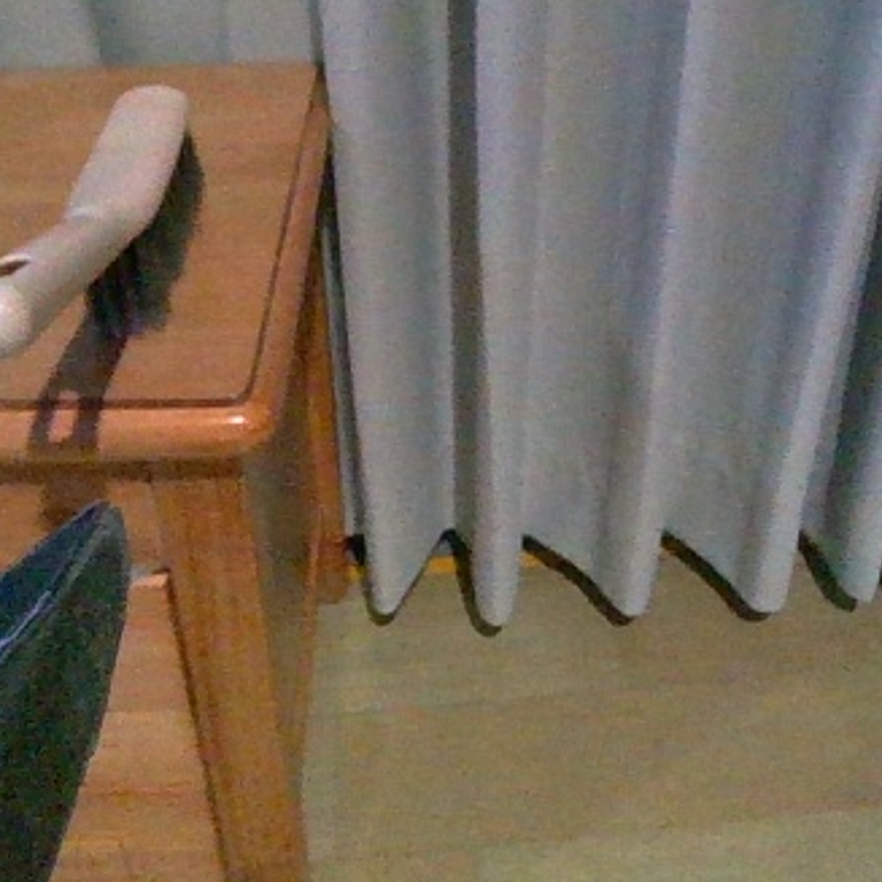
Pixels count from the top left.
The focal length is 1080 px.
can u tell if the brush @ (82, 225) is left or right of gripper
Left.

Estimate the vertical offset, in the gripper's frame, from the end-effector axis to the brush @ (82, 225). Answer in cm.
Down 10.0 cm.

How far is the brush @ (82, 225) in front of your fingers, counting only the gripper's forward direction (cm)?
27.5 cm.

